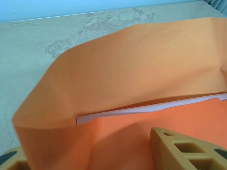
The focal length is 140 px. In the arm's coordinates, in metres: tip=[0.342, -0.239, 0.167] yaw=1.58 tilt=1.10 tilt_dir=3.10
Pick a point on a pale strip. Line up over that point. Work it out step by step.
Pale strip: pixel (149, 107)
Spot straight below the gripper: (102, 163)
Offset right in the image ≈ 0.029 m
Offset up in the image ≈ 0.023 m
Image right, in the arm's axes = (cos(yaw), sin(yaw)) = (cos(1.58), sin(1.58)) = (-0.009, 1.000)
Image up, in the arm's axes = (-sin(yaw), cos(yaw)) = (-1.000, -0.009)
Move = offset right · image right + offset up · image up = 0.029 · (-0.009, 1.000) + 0.023 · (-1.000, -0.009) = (-0.023, 0.029) m
New position = tip + move = (0.342, -0.239) + (-0.023, 0.029) = (0.319, -0.210) m
Length of the move = √((-0.023)² + 0.029²) = 0.037 m
Lined up before moving (within 0.02 m)? 0.037 ≥ 0.02, so no
